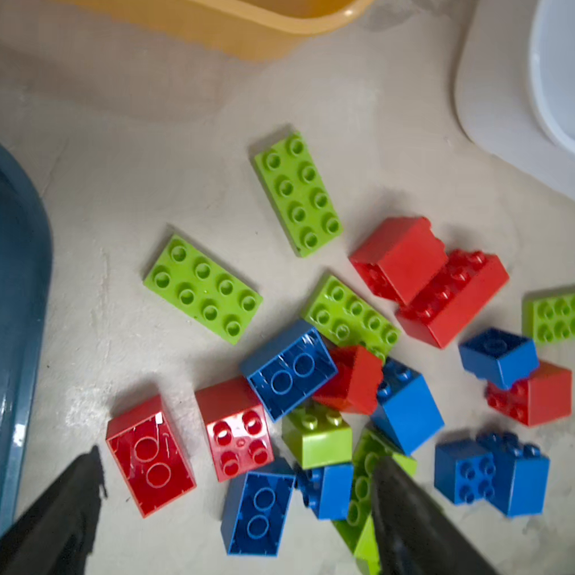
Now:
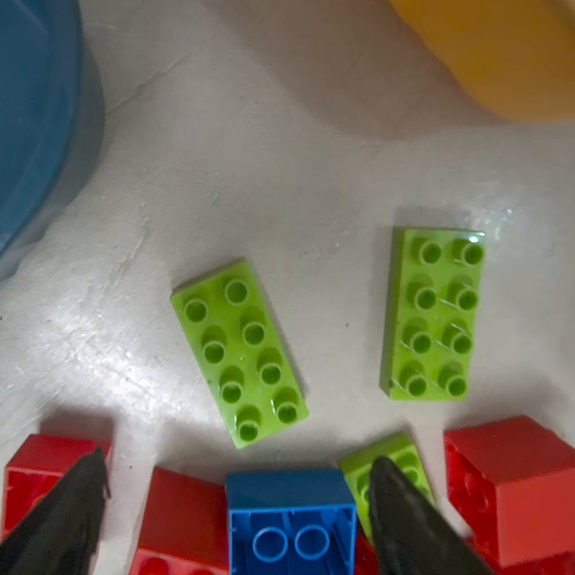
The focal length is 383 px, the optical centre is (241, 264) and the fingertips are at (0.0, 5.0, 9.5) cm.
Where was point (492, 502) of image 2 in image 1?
[383, 275]
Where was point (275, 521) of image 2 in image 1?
[276, 366]
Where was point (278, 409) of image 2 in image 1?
[243, 305]
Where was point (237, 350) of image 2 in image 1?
[200, 287]
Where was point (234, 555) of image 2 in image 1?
[265, 402]
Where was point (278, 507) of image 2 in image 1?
[273, 357]
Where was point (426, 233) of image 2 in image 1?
[267, 151]
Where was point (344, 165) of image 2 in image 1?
[199, 140]
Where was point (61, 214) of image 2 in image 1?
[51, 279]
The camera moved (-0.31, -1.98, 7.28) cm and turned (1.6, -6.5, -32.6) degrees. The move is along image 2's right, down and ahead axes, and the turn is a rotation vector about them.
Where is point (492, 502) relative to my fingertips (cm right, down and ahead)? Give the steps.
In image 1: (383, 275)
Lens distortion: small, but non-square pixels can throw off triangulation
Depth ≈ 14.1 cm
Right of the camera ≈ 9.3 cm
Down from the camera ≈ 8.3 cm
Offset = (right, down, depth) − fingertips = (9.3, 8.3, 14.1) − (0.0, 5.0, 9.5) = (9.3, 3.3, 4.6) cm
If I closed now, would that point be between the fingertips? no
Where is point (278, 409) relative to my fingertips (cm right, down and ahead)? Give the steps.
In image 1: (243, 305)
Lens distortion: small
With the camera's turn undone = (243, 305) rotated by (-1.6, 6.5, 32.6) degrees = (259, 322)
Disparity in y = 322 − 409 = -87 px
Pixels from centre = 322 − 264 = 58 px
Depth = (focal length × move down − pixels from centre × move ahead) ÷ disparity = (383 × (-1.98) − 58 × 7.28) ÷ (-87) = (-758.34 − 422.24) ÷ (-87) = -1180.58 ÷ (-87) = 13.6 cm
Right of the camera ≈ 1.3 cm
Down from the camera ≈ 4.8 cm
Offset = (right, down, depth) − fingertips = (1.3, 4.8, 13.6) − (0.0, 5.0, 9.5) = (1.3, -0.2, 4.1) cm
If I closed now, would that point be between the fingertips? no
